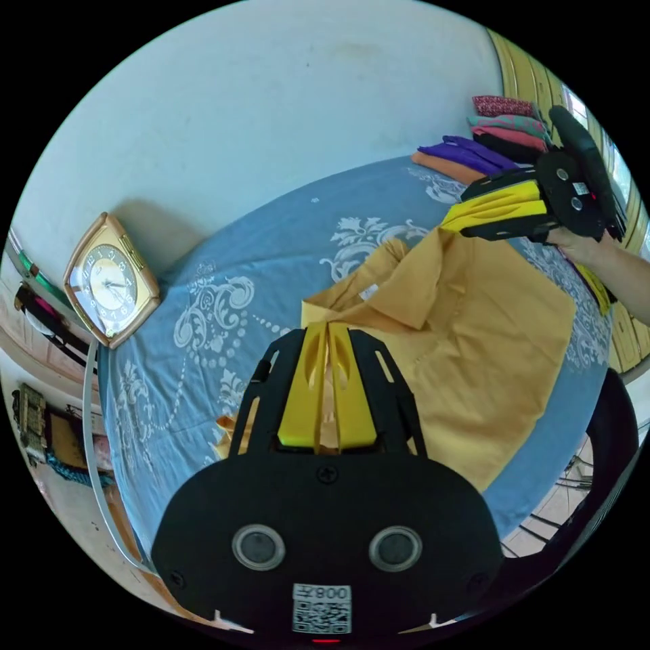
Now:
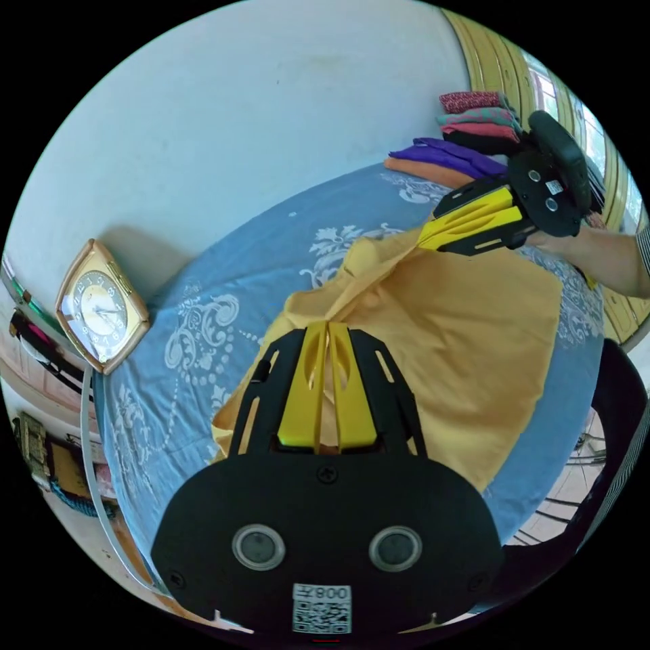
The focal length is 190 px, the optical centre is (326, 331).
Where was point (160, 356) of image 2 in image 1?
[169, 334]
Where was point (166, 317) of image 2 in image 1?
[177, 294]
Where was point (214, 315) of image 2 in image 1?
[228, 297]
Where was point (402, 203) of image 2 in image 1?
[428, 201]
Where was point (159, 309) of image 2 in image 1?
[171, 285]
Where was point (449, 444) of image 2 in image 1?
[450, 450]
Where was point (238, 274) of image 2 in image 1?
[255, 257]
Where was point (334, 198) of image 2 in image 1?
[359, 187]
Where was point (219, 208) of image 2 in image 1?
[239, 187]
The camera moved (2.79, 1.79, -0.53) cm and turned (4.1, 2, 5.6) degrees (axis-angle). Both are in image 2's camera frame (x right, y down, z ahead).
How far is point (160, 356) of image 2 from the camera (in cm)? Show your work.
In image 1: (169, 334)
Lens distortion: too large to triangulate
Depth by eye ≈ 65.0 cm
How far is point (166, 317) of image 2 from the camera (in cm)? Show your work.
In image 1: (177, 294)
Lens distortion: too large to triangulate
Depth by eye ≈ 75.2 cm
